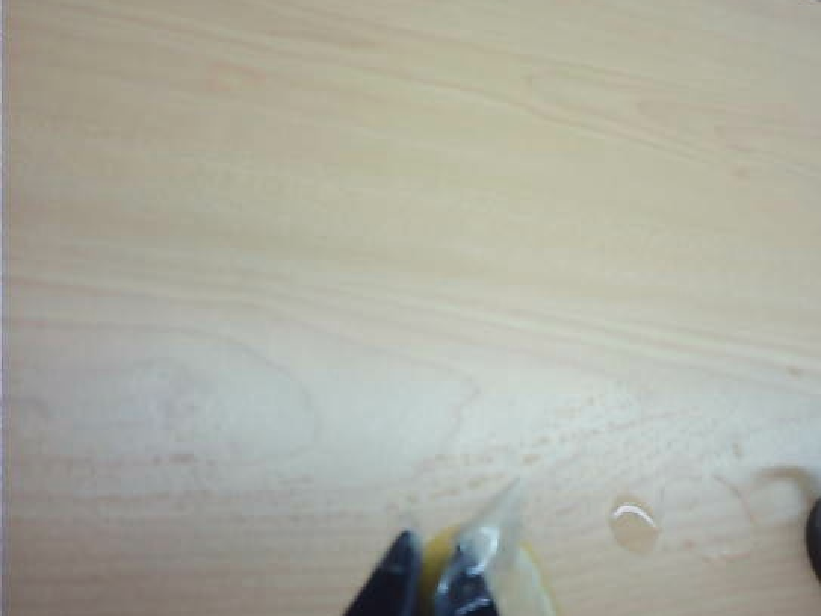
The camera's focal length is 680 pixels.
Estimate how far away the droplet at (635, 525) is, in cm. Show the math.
True size ~ 1.8 cm
Opposite edges: (609, 514), (658, 535)
Size in the image = sqrt((658 - 609)**2 + (535 - 514)**2) = 53 px
Distance from the camera = focal length * true size / size in the image = 680 * 1.8 / 53 = 23.1 cm
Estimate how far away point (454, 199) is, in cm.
29.6
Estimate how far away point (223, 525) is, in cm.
19.3
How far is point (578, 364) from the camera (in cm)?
26.5
